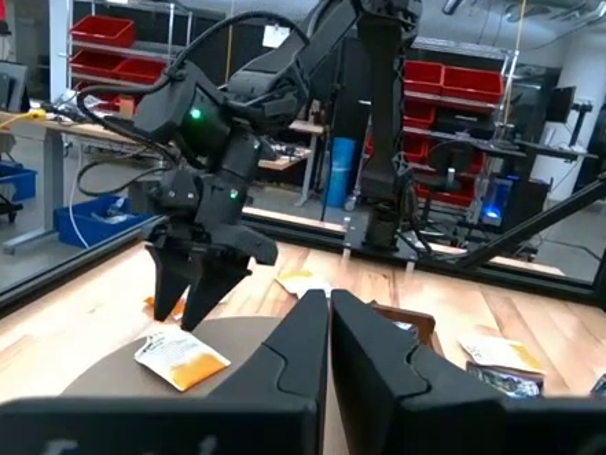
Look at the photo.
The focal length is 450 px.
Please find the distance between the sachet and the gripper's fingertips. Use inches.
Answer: Approx. 13 in
